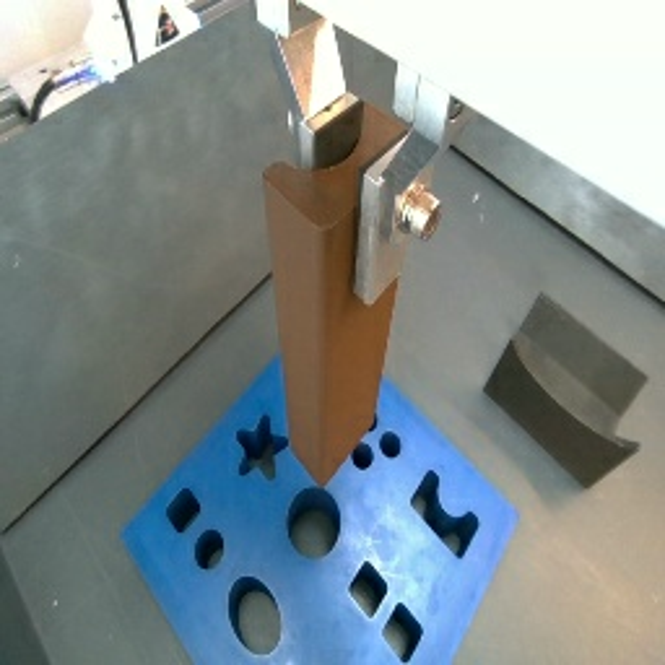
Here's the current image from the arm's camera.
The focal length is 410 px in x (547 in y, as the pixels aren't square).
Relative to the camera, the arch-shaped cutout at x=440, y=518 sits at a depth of 347 mm.
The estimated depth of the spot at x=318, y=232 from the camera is 123 mm.
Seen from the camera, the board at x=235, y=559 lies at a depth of 315 mm.
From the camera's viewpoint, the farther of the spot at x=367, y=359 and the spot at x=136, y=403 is the spot at x=136, y=403.
